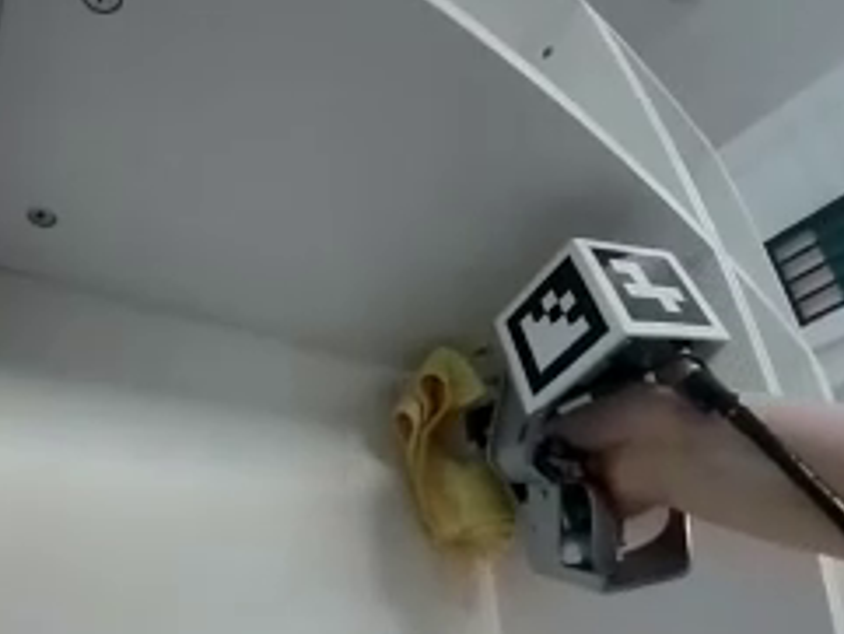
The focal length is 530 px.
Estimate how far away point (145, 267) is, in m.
0.277
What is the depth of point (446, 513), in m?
0.367
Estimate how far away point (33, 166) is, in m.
0.198
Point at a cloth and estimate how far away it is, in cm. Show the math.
Position in the image: (443, 446)
Edges: (424, 354), (476, 565)
Size in pixels = √((476 − 424)² + (565 − 354)²) = 217 px
Physical size ≈ 16.0 cm
Distance = focal length × physical size ÷ size in pixels = 530 × 16.0 ÷ 217 = 39.1 cm
